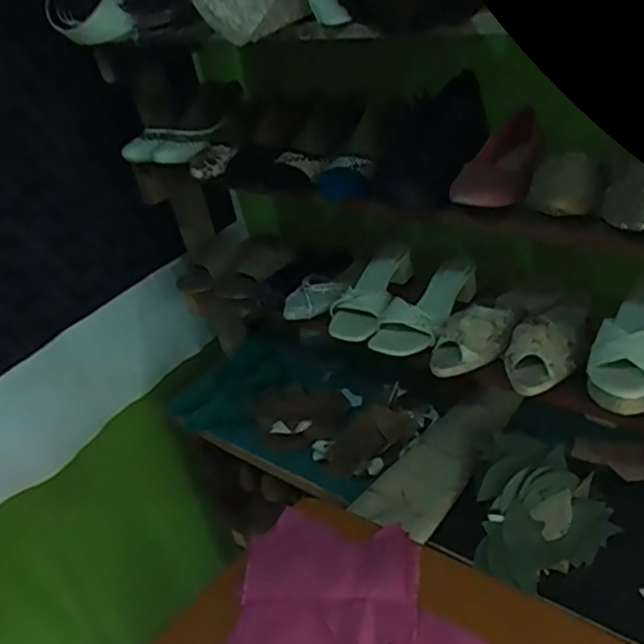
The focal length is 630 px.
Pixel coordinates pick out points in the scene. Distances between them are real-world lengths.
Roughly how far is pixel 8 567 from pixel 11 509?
0.13 meters

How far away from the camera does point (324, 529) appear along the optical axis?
0.83 m

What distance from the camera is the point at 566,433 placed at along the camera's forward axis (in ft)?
3.64

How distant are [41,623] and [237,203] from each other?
0.92m

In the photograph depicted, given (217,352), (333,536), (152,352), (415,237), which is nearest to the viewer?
(333,536)

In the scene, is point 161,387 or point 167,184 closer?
point 167,184

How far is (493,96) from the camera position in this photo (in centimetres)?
84.3

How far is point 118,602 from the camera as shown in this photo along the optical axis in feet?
4.47

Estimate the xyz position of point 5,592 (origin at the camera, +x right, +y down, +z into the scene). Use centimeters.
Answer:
(-59.9, 51.3, 119.9)

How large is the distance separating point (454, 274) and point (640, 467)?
423 mm

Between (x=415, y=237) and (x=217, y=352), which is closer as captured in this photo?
(x=415, y=237)

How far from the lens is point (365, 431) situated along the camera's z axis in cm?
105.8

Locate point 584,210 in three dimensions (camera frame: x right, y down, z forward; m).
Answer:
(0.281, -0.119, 0.677)

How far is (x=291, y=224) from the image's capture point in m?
1.28

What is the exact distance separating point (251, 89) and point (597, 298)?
0.61 metres

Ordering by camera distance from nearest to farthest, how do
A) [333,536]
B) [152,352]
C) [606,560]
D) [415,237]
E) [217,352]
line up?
[333,536]
[606,560]
[415,237]
[152,352]
[217,352]

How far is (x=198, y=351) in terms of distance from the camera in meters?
1.35

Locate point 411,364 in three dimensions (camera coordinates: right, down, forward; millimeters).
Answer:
(179, 85, 1260)

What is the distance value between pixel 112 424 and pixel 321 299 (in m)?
0.51

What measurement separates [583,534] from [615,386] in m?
0.26

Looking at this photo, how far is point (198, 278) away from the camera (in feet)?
3.93

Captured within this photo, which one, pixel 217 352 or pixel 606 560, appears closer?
pixel 606 560

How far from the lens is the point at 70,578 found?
4.180 feet
